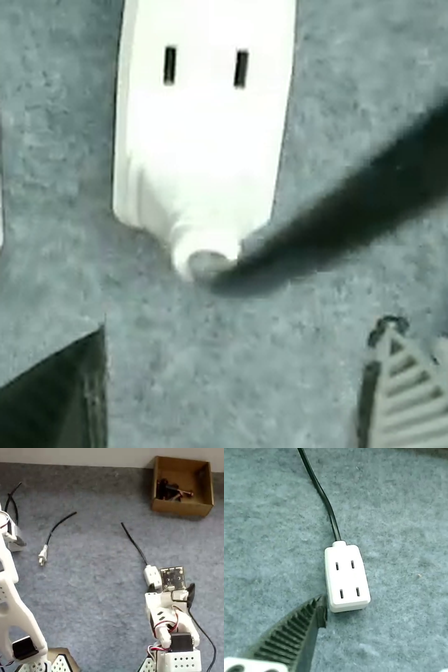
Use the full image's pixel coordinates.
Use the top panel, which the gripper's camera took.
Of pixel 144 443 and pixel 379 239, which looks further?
pixel 144 443

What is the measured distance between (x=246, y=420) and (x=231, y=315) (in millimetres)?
29

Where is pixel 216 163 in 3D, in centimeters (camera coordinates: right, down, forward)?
(-0.1, -1.0, 13.0)

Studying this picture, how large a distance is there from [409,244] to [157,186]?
0.214 ft

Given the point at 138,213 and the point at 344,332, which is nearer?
the point at 138,213

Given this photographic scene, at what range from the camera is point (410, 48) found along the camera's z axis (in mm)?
148

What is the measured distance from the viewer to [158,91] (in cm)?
12.7

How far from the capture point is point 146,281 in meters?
0.163

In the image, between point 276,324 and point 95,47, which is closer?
point 95,47

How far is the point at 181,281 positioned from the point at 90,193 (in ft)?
0.093

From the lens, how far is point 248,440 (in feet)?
0.594

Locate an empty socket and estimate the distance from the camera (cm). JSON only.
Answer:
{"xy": [205, 79], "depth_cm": 12.7}

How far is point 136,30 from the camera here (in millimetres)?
123

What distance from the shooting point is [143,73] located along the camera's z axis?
0.126 m

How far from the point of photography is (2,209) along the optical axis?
0.155 meters

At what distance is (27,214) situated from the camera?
156 millimetres

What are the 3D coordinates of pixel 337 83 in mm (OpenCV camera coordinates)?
(22, -27, 149)
